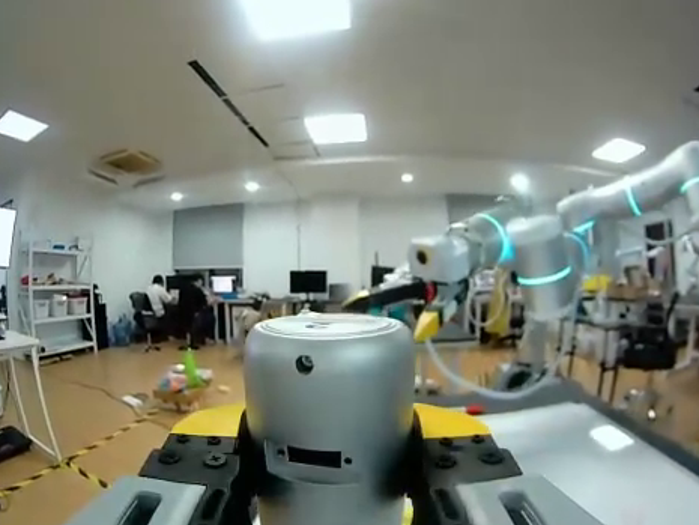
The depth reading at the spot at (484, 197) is 5.34 m.
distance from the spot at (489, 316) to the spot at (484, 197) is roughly 2.20 m
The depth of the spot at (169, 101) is 2.25 m.
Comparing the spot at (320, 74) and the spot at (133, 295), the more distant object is the spot at (133, 295).
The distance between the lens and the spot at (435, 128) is 3.19 m.
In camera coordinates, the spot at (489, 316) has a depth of 4.44 m.
